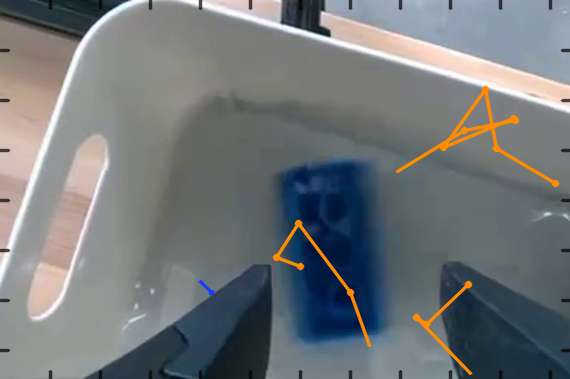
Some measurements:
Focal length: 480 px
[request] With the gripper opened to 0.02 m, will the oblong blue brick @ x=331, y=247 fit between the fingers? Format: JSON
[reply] {"estimate": false}
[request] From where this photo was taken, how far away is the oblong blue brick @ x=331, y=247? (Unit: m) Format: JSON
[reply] {"estimate_m": 0.195}
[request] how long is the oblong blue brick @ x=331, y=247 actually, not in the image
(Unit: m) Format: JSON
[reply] {"estimate_m": 0.073}
